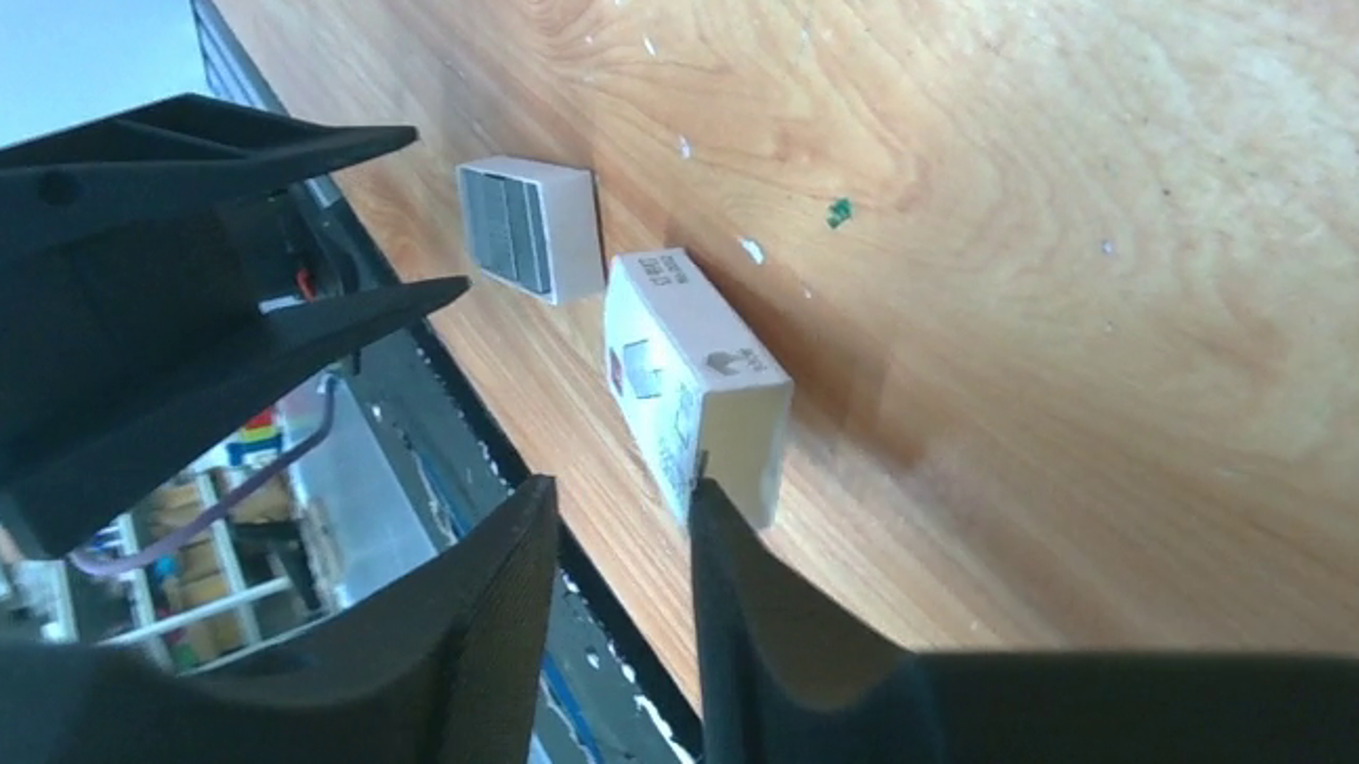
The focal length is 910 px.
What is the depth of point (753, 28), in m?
0.148
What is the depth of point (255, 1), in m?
0.494
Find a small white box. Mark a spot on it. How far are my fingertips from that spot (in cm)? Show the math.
Where the fingertips would meet: at (621, 496), depth ~ 14.9 cm
Small white box: at (700, 383), depth ~ 14.4 cm
Forward = object depth - fingertip depth = 14.4 - 14.9 = -0.5 cm
Right of the fingertips ~ 1.3 cm
Down from the fingertips ~ -1.9 cm
Straight-line distance = sqrt(forward**2 + right**2 + down**2) = sqrt((-0.5)**2 + 1.3**2 + (-1.9)**2) = 2.4 cm
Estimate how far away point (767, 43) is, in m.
0.146
